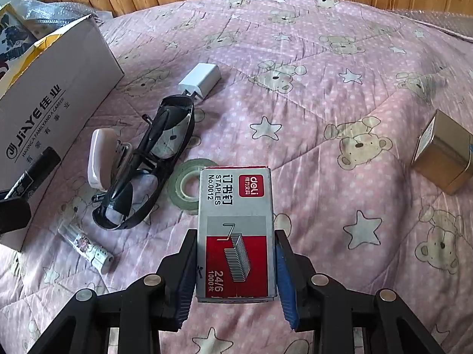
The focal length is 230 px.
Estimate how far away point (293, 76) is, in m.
0.245
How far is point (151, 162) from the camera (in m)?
0.197
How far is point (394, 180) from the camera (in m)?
0.150
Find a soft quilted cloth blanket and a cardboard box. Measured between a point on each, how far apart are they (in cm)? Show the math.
Soft quilted cloth blanket: pixel (326, 94), depth ≈ 22.2 cm
Cardboard box: pixel (236, 244), depth ≈ 10.7 cm
Difference in the image plane ≈ 15.2 cm
Depth difference = 22.2 - 10.7 = 11.5 cm
Total distance = √(difference in the image plane² + depth difference²) = √(15.2² + 11.5²) = 19.1 cm
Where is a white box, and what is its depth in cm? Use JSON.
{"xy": [72, 70], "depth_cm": 21.9}
